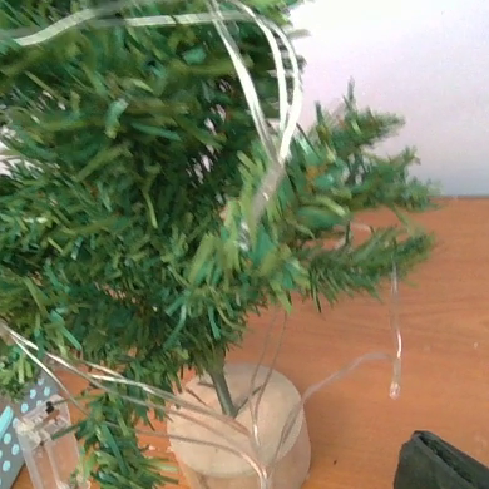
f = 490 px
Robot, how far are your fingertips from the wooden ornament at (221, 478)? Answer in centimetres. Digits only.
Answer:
22.5
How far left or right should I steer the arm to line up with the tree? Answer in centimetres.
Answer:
2.9 left
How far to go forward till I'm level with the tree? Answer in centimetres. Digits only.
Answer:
11.6
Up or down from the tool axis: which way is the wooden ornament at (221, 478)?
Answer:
down
